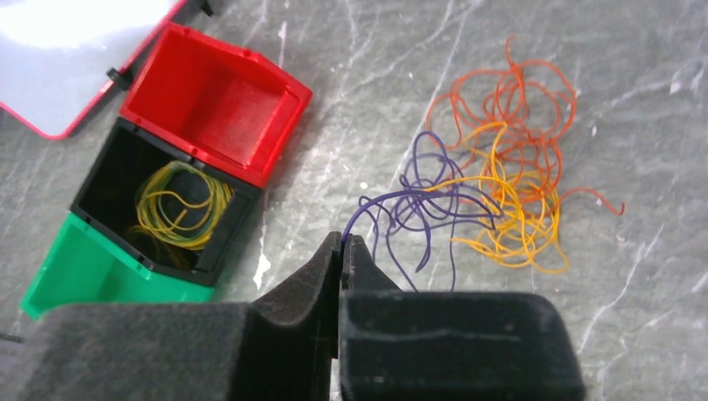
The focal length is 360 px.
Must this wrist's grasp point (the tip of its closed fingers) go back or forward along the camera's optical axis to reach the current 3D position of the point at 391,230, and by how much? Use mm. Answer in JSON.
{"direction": "forward", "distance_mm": 227}

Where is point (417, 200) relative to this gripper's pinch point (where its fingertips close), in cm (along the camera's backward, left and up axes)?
(-22.4, -6.5, 1.7)

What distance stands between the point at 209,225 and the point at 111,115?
0.25m

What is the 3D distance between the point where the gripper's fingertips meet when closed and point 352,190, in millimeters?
248

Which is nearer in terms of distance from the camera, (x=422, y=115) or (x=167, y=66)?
(x=422, y=115)

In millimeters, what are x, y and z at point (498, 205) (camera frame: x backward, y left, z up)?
(-350, -133, -6)

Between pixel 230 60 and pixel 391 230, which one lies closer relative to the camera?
pixel 391 230

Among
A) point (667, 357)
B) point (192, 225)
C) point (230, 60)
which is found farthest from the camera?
point (192, 225)

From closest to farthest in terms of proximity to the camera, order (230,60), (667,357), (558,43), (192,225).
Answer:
1. (667,357)
2. (558,43)
3. (230,60)
4. (192,225)

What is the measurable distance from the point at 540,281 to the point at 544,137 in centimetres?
13.7

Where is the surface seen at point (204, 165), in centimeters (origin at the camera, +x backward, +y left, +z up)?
(-36.1, 15.7, 3.3)

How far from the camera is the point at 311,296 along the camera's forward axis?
0.277ft

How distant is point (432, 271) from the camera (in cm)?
35.9

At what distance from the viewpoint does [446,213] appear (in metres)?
0.36

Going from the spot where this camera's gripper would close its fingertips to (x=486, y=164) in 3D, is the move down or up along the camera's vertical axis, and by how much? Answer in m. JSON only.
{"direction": "up", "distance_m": 0.052}

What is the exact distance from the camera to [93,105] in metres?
0.50

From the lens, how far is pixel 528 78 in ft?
1.18

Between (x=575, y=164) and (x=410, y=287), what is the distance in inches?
7.69

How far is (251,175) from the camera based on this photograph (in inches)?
15.09

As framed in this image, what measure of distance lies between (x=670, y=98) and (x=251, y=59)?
395mm

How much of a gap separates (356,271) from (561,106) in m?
0.33

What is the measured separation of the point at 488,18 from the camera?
0.38 m

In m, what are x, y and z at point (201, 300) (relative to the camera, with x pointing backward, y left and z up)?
(-0.391, 0.172, -0.110)

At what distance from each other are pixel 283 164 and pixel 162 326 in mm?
402

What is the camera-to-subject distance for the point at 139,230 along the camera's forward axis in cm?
43.7

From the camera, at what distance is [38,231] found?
0.52 meters

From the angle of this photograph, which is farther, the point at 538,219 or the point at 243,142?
the point at 243,142
